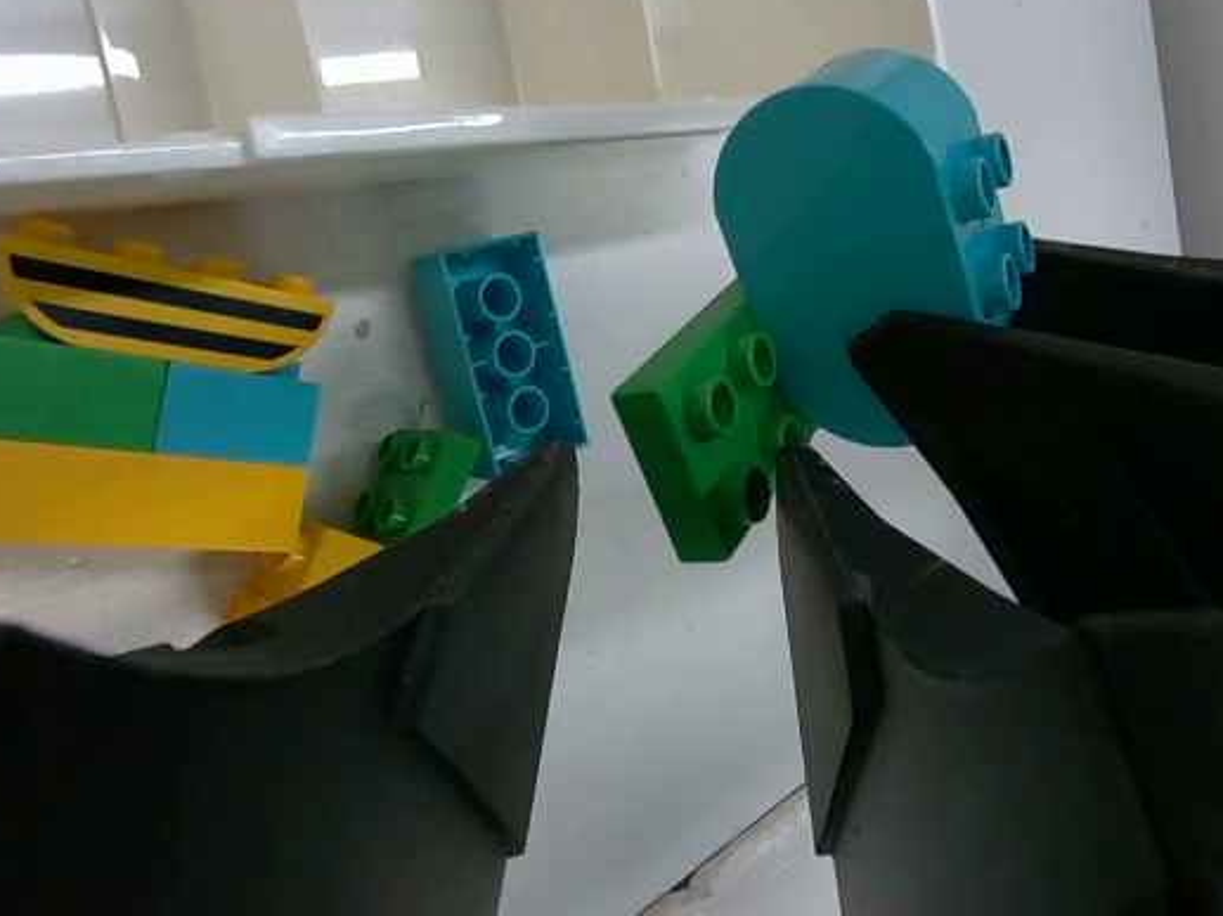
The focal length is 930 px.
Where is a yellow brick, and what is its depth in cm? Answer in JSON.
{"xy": [27, 491], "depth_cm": 17.3}
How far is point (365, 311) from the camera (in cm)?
25.0
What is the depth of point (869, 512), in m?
0.11
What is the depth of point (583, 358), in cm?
29.8
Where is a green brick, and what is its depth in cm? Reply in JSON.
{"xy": [706, 417], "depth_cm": 14.0}
